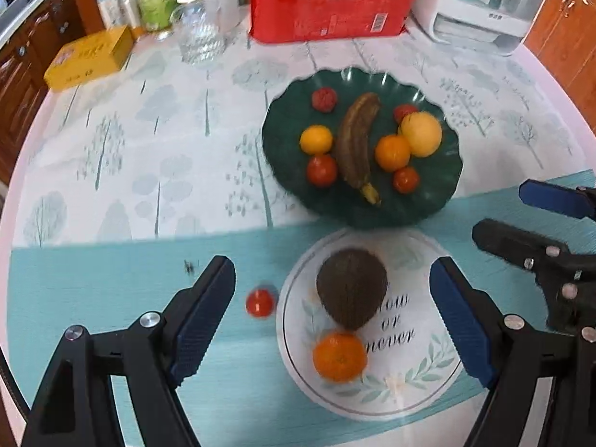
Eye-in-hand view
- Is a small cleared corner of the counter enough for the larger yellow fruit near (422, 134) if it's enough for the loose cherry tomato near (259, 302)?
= no
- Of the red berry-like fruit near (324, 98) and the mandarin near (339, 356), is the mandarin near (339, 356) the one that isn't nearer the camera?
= no
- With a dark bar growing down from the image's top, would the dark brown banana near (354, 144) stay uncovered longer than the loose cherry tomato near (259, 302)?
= no
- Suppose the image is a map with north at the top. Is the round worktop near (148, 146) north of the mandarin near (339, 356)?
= yes
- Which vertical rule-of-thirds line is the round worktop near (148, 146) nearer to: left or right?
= left
